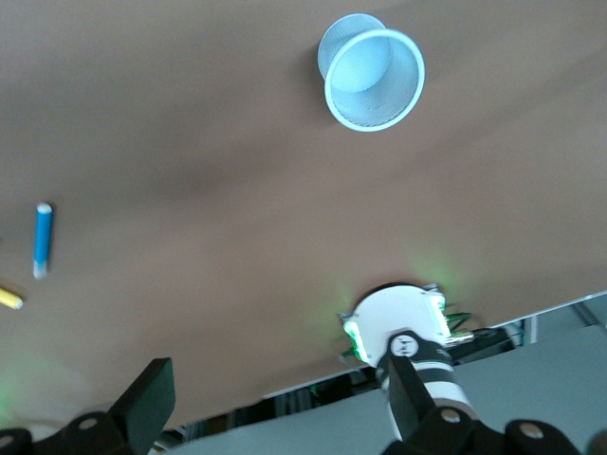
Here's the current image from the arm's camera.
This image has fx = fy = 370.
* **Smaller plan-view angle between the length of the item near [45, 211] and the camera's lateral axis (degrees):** 63
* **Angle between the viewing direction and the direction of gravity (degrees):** 39
